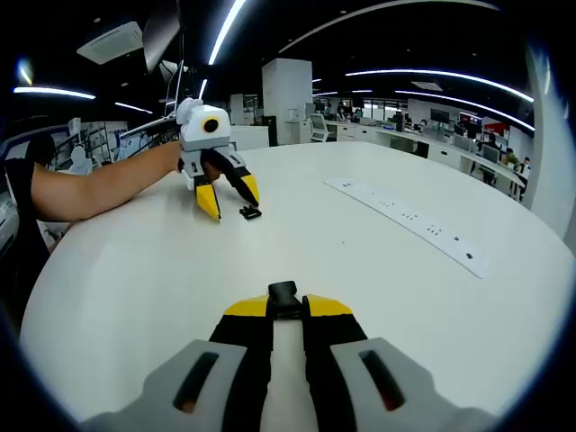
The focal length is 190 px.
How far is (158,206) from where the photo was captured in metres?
0.277

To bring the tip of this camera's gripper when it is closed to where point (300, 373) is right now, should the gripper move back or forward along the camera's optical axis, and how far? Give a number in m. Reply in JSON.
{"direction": "back", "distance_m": 0.049}

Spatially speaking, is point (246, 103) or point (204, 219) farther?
point (246, 103)

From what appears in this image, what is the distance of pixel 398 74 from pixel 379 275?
5.754 meters

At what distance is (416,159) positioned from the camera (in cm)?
54.8

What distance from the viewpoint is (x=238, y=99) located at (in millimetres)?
4899

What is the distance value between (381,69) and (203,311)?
564.7 centimetres

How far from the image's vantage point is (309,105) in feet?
11.506

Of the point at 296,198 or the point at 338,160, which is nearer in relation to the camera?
the point at 296,198

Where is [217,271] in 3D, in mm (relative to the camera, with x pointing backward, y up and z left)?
(-153, -50, 61)

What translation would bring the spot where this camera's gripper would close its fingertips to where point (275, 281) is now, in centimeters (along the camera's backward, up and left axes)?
(-1.6, 0.2, 2.0)

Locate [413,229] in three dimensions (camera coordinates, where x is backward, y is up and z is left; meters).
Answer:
(-0.191, -0.019, -0.152)

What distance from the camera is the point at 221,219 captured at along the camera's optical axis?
23.1 cm

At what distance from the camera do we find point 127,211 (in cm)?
27.1

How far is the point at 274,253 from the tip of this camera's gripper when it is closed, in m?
0.054

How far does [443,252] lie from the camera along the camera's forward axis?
150 millimetres

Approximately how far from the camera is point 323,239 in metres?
0.188

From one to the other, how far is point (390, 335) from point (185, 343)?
0.135m

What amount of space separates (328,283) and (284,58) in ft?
17.098

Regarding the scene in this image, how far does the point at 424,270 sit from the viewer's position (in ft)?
0.444

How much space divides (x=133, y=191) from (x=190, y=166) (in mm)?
179

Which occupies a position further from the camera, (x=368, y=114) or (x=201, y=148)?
(x=368, y=114)

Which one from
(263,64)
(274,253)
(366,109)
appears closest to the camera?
(274,253)

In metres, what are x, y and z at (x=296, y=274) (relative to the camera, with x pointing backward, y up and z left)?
(-0.148, -0.049, -0.008)

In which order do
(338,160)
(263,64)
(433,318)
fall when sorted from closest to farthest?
(433,318), (338,160), (263,64)

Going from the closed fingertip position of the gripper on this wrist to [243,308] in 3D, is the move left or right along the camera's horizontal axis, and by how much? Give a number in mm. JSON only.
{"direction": "left", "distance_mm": 35}

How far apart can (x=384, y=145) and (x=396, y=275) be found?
8.706ft
